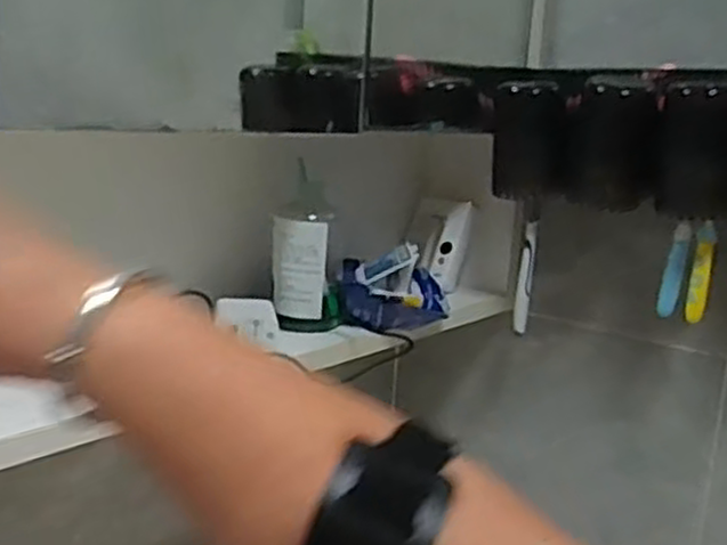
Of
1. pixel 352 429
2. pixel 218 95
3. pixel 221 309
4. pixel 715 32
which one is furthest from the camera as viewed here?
pixel 218 95

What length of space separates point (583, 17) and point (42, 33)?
3.043ft

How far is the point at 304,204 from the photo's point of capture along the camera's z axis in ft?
2.35

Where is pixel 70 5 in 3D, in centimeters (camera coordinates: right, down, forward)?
(-44.6, -40.7, 134.0)

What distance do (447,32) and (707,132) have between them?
323 mm

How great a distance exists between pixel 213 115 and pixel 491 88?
19.29 inches

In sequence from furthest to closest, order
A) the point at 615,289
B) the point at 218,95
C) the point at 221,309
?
the point at 218,95
the point at 615,289
the point at 221,309

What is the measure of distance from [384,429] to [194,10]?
39.35 inches

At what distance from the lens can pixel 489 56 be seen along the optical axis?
0.90 m

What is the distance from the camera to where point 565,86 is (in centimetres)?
77.0

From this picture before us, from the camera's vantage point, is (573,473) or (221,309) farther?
(573,473)

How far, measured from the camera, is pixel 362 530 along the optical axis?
0.25 metres

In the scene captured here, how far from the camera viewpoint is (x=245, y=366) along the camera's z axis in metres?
0.27

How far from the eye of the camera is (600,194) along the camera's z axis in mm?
761

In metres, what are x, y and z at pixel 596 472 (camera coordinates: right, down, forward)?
(0.239, 0.206, 0.877)

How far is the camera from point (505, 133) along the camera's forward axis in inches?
31.64

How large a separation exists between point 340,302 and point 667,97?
313mm

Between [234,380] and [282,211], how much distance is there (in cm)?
46.1

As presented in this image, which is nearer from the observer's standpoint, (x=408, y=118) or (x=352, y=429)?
(x=352, y=429)

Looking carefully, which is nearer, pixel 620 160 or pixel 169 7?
pixel 620 160

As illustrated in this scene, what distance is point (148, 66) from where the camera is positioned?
4.031 ft

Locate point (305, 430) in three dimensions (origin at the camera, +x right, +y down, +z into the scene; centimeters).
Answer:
(-1.8, 4.8, 26.3)

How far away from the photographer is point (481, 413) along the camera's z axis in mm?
959
